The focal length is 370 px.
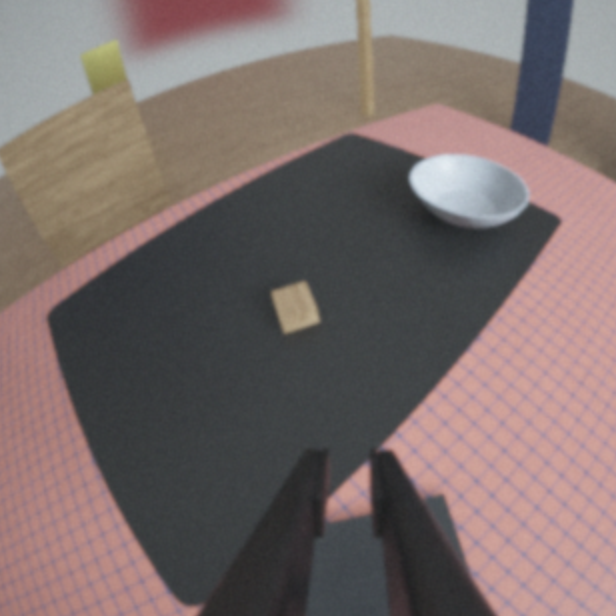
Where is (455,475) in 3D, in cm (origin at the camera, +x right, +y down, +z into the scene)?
(8.9, 10.6, 20.1)

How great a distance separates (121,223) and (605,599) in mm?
1961

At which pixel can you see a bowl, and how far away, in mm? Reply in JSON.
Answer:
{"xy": [469, 191], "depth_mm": 382}

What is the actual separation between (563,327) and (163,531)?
1.110 feet

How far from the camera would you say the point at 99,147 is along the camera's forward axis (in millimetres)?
1342

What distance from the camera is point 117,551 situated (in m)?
0.191

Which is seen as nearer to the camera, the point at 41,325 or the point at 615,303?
the point at 615,303

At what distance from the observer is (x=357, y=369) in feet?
0.860

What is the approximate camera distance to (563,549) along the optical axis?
5.95 inches

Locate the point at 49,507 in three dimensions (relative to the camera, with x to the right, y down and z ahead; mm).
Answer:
(-208, 157, 212)

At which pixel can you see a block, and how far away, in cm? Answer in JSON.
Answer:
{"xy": [295, 307], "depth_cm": 28.5}

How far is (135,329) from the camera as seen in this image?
31.8cm

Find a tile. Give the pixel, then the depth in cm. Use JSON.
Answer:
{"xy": [357, 593], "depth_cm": 16.1}

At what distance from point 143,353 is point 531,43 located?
217.1 cm

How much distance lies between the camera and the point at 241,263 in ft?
1.165

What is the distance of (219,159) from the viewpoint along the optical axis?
79.11 inches

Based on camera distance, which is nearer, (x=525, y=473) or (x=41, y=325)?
(x=525, y=473)

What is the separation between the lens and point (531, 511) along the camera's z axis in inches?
6.82

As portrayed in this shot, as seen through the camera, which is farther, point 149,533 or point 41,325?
point 41,325

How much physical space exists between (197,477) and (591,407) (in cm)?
28.3
